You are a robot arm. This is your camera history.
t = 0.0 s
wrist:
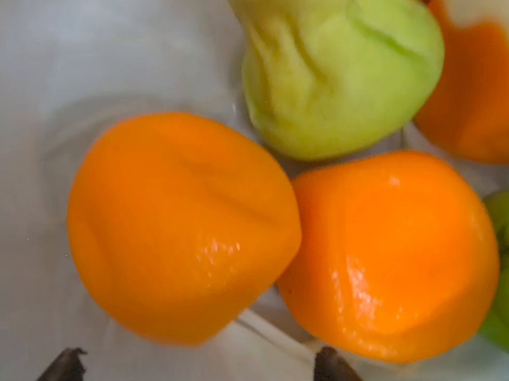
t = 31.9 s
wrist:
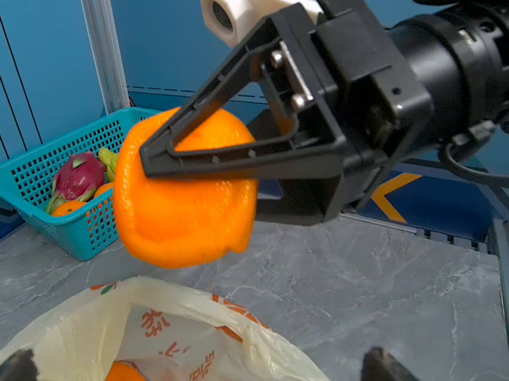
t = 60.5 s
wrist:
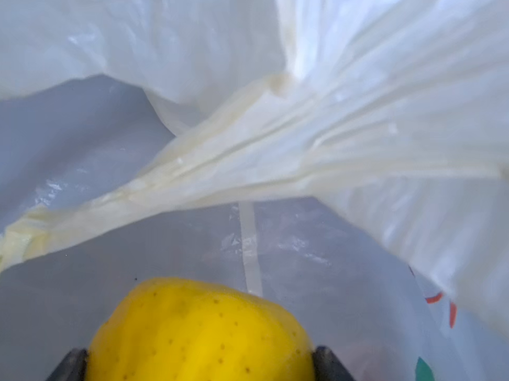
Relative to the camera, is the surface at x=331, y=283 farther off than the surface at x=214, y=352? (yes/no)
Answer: yes
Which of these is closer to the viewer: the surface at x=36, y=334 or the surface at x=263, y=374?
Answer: the surface at x=263, y=374
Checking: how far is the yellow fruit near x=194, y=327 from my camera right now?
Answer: about 8.2 cm
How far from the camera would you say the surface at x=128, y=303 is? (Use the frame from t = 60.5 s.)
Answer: about 9.1 cm
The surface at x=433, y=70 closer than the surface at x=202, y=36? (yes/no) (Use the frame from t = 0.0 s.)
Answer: yes
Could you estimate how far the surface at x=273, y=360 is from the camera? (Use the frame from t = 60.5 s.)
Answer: about 8.5 cm
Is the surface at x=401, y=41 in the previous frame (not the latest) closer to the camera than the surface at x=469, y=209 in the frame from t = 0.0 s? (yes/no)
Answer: no
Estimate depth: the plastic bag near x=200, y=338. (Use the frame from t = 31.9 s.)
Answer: about 28.9 cm
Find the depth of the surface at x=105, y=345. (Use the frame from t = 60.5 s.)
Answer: about 8.5 cm
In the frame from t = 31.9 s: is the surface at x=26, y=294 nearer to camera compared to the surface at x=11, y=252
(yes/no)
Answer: yes
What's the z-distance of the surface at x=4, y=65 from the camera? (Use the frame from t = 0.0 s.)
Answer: about 14.5 cm
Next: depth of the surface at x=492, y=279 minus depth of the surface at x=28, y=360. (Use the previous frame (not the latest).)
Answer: about 42.3 cm
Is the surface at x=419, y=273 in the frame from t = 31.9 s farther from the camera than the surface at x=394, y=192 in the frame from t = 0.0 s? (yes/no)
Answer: yes
